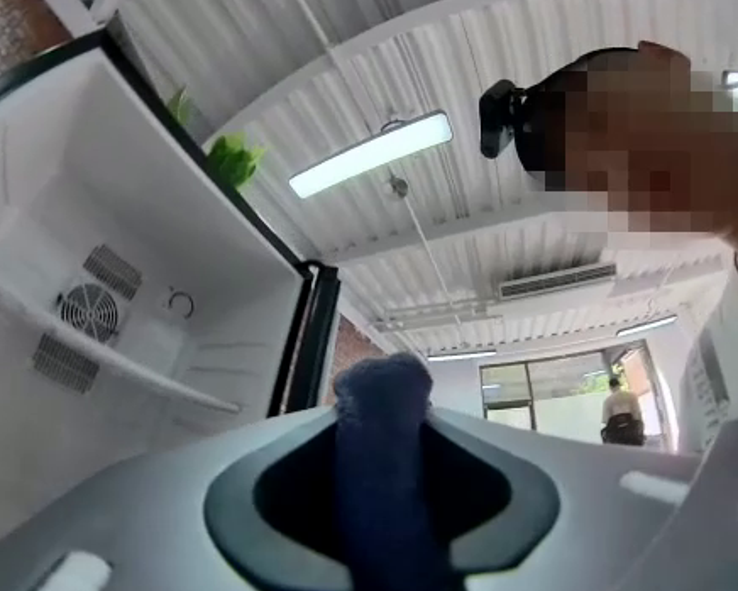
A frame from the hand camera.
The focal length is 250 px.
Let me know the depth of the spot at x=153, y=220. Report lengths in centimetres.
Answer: Approx. 28 cm
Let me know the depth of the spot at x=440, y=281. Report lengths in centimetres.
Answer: Approx. 289 cm
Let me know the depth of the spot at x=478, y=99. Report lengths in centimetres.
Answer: Approx. 141 cm
